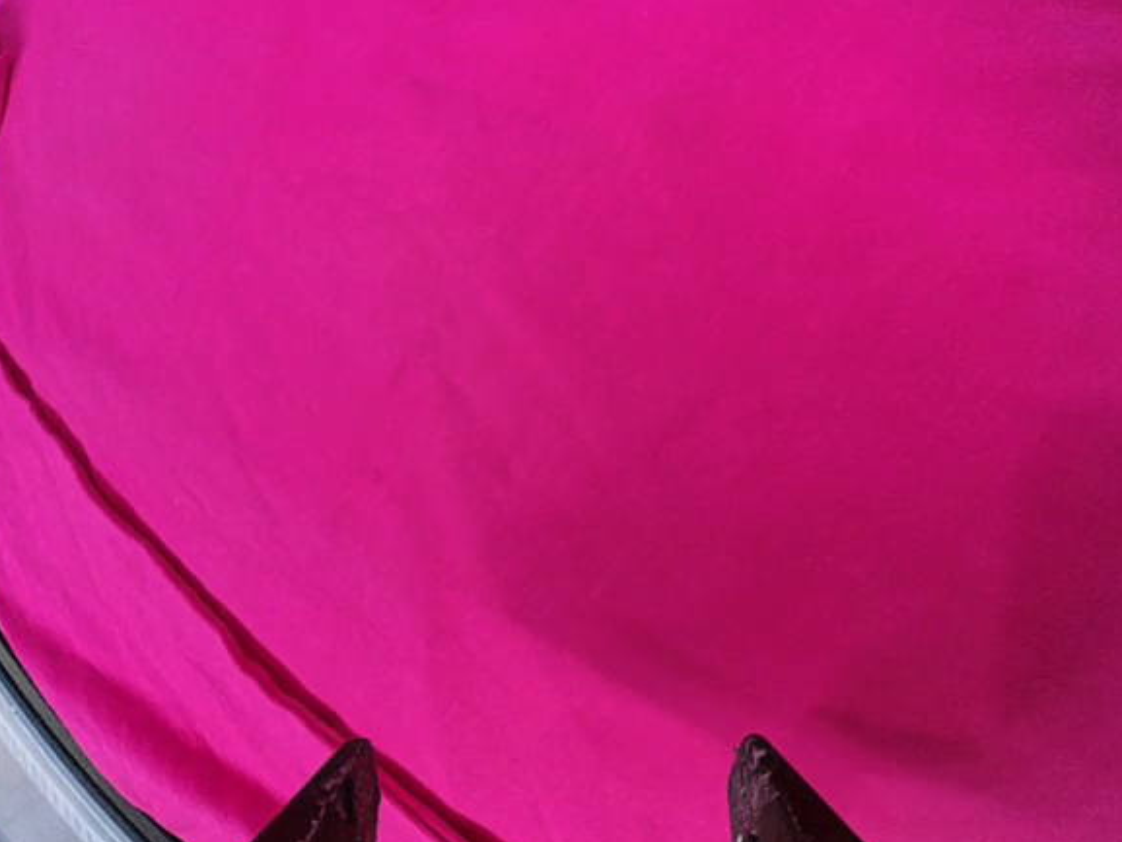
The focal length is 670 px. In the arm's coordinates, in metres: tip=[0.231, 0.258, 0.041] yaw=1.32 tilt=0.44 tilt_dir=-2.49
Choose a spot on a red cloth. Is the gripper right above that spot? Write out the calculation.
Red cloth: pixel (566, 378)
Going straight down, the gripper lands at: (603, 688)
Gap right in the image: about -0.007 m
Gap up in the image: about 0.057 m
Image right, in the arm's axes = (cos(yaw), sin(yaw)) = (cos(1.32), sin(1.32)) = (0.248, 0.969)
Image up, in the arm's axes = (-sin(yaw), cos(yaw)) = (-0.969, 0.248)
Move = gap right * image right + gap up * image up = -0.007 * (0.248, 0.969) + 0.057 * (-0.969, 0.248) = (-0.057, 0.007) m
Target = tip + move = (0.231, 0.258) + (-0.057, 0.007) = (0.174, 0.265) m
Distance to move = sqrt((-0.057)^2 + 0.007^2) = 0.057 m
Lined up (within 0.02 m)? 0.057 >= 0.02, so no
